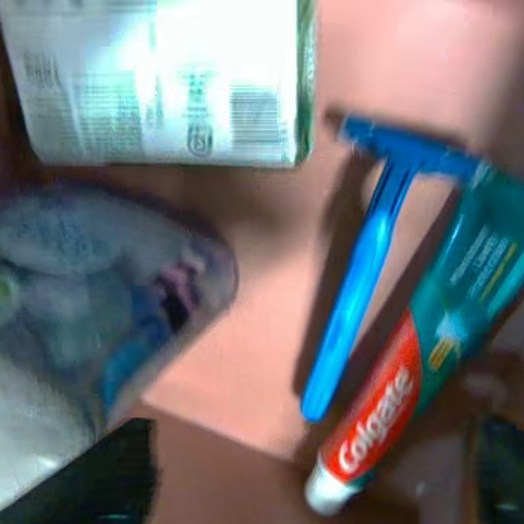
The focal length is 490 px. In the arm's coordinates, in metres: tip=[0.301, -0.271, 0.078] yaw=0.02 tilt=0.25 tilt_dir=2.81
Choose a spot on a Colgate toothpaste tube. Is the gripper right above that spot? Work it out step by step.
Colgate toothpaste tube: pixel (515, 225)
Going straight down, the gripper lands at: (353, 295)
Error right in the picture ~ 0.047 m
Error up in the picture ~ 0.027 m
Picture right, in the arm's axes = (cos(yaw), sin(yaw)) = (cos(0.02), sin(0.02)) = (1.000, 0.020)
Picture up, in the arm's axes = (-sin(yaw), cos(yaw)) = (-0.020, 1.000)
Move = error right * picture right + error up * picture up = 0.047 * (1.000, 0.020) + 0.027 * (-0.020, 1.000) = (0.046, 0.028) m
Goal = tip + move = (0.301, -0.271) + (0.046, 0.028) = (0.347, -0.243) m
Length of the move = sqrt(0.046**2 + 0.028**2) = 0.054 m
Lined up (within 0.02 m)? 0.054 >= 0.02, so no
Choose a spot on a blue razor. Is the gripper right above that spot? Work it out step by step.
Blue razor: pixel (415, 154)
Going straight down, the gripper lands at: (353, 295)
Error right in the picture ~ 0.016 m
Error up in the picture ~ 0.047 m
Picture right, in the arm's axes = (cos(yaw), sin(yaw)) = (cos(0.02), sin(0.02)) = (1.000, 0.020)
Picture up, in the arm's axes = (-sin(yaw), cos(yaw)) = (-0.020, 1.000)
Move = error right * picture right + error up * picture up = 0.016 * (1.000, 0.020) + 0.047 * (-0.020, 1.000) = (0.015, 0.047) m
Goal = tip + move = (0.301, -0.271) + (0.015, 0.047) = (0.316, -0.224) m
Length of the move = sqrt(0.015**2 + 0.047**2) = 0.049 m
Lined up (within 0.02 m)? 0.049 >= 0.02, so no
